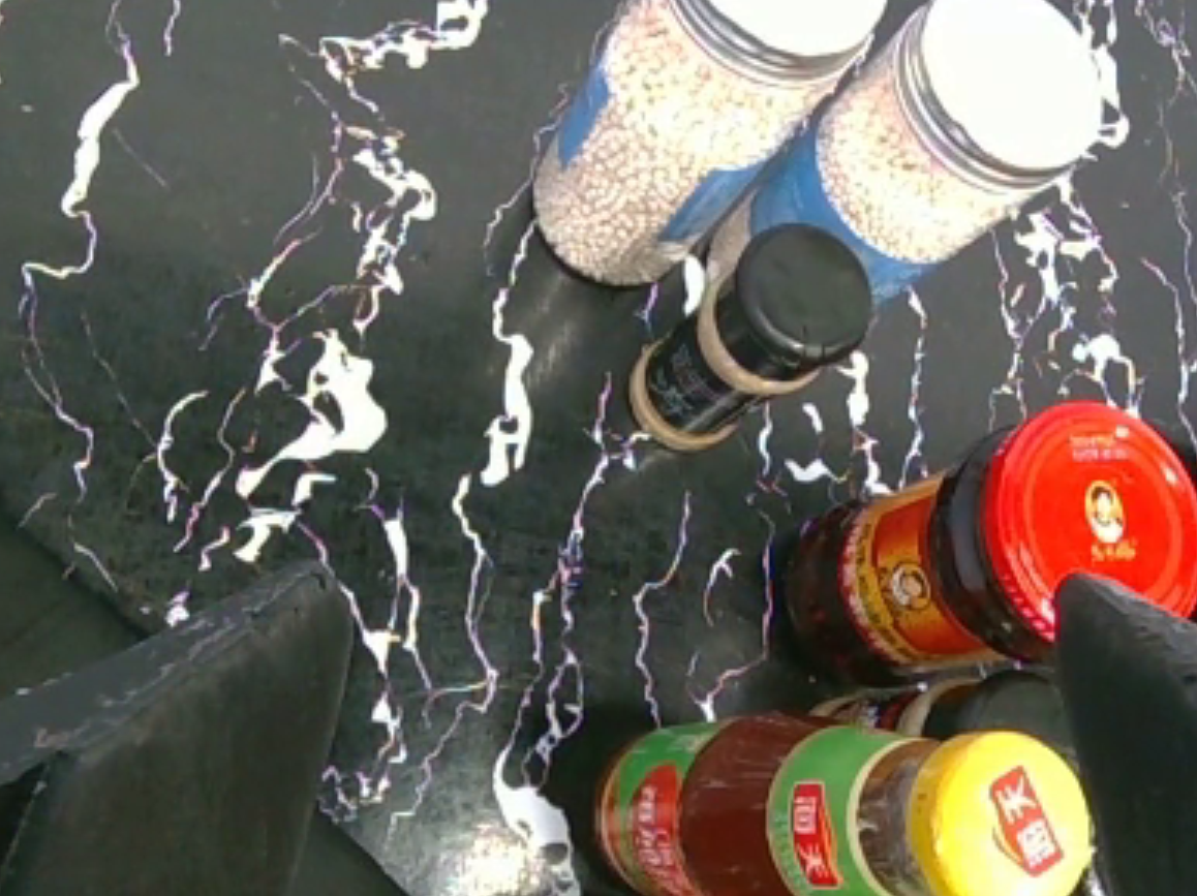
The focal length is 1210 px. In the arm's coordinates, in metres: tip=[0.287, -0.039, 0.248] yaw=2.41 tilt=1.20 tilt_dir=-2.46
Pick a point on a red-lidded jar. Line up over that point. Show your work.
Red-lidded jar: at (928, 578)
Where the gripper would land: (412, 730)
Error right in the picture ≈ 0.122 m
Error up in the picture ≈ 0.039 m
Picture right, in the arm's axes = (cos(yaw), sin(yaw)) = (cos(2.41), sin(2.41)) = (-0.744, 0.668)
Picture up, in the arm's axes = (-sin(yaw), cos(yaw)) = (-0.668, -0.744)
Move = error right × picture right + error up × picture up = 0.122 × (-0.744, 0.668) + 0.039 × (-0.668, -0.744) = (-0.117, 0.052) m
Target = tip + move = (0.287, -0.039) + (-0.117, 0.052) = (0.170, 0.013) m
Length of the move = √((-0.117)² + 0.052²) = 0.128 m
Lined up already (within 0.02 m)? 0.128 ≥ 0.02, so no
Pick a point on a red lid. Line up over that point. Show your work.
Red lid: at (1086, 494)
Where the gripper would land: (412, 730)
Error right in the picture ≈ 0.143 m
Error up in the picture ≈ 0.055 m
Picture right, in the arm's axes = (cos(yaw), sin(yaw)) = (cos(2.41), sin(2.41)) = (-0.744, 0.668)
Picture up, in the arm's axes = (-sin(yaw), cos(yaw)) = (-0.668, -0.744)
Move = error right × picture right + error up × picture up = 0.143 × (-0.744, 0.668) + 0.055 × (-0.668, -0.744) = (-0.143, 0.055) m
Target = tip + move = (0.287, -0.039) + (-0.143, 0.055) = (0.144, 0.016) m
Length of the move = √((-0.143)² + 0.055²) = 0.153 m
Lined up already (within 0.02 m)? 0.153 ≥ 0.02, so no
